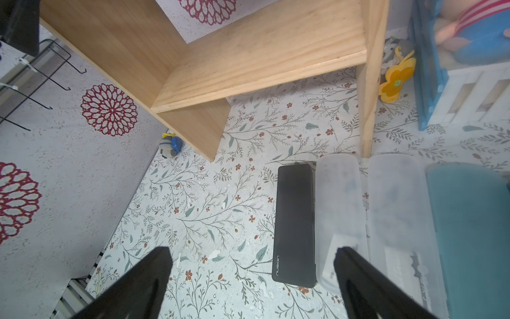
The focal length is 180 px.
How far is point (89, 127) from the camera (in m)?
0.59
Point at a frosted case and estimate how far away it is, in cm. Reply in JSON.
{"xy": [340, 204], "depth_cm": 31.6}
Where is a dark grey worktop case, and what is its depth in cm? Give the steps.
Pixel: (294, 221)
Opposite edges: (274, 226), (314, 225)
Span in pixels = √((314 - 274)² + (226 - 225)²) = 40 px
True span ≈ 7.1 cm
Depth = focal length × true span / span in pixels = 180 × 7.1 / 40 = 31.9 cm
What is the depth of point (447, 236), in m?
0.24
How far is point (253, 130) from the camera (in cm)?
51.1
